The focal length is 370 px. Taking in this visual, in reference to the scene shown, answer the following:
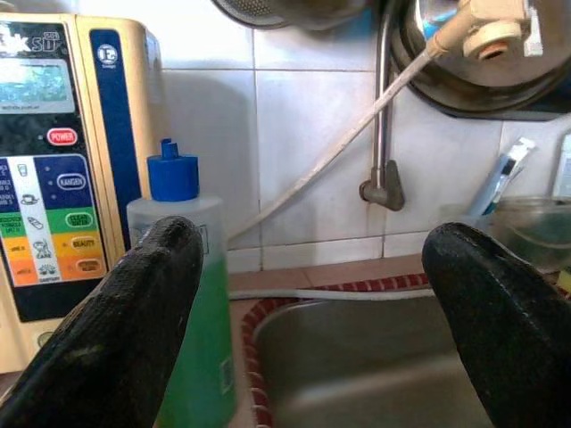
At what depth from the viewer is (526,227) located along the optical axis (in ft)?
1.60

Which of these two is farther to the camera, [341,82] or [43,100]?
[341,82]

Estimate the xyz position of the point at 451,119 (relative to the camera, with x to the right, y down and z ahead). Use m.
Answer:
(0.238, -0.135, 0.525)

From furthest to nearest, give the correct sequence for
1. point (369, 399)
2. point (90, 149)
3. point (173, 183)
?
1. point (369, 399)
2. point (90, 149)
3. point (173, 183)

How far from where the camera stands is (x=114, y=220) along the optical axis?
0.27 meters

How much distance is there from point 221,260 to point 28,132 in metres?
0.16

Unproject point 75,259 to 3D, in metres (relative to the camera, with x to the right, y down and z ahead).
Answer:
(-0.165, 0.036, 0.276)

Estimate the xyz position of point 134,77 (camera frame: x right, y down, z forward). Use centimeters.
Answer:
(-10.9, -9.5, 25.3)

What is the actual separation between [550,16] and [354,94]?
0.24 m

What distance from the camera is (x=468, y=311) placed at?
0.270 ft

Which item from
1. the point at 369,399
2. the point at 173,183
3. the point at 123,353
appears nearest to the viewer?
the point at 123,353

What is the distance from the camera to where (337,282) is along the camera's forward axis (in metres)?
0.49

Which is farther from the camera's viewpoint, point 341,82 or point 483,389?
point 341,82

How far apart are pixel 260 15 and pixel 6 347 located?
0.40m

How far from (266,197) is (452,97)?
27.9 centimetres

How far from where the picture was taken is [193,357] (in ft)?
0.77

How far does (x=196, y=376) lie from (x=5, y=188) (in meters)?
0.19

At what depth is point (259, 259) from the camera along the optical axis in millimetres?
511

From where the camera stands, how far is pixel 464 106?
484 millimetres

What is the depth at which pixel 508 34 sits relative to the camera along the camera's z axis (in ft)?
0.94

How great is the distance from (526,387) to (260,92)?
0.44m

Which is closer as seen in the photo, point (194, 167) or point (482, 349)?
point (482, 349)

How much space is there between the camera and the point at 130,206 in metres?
0.22
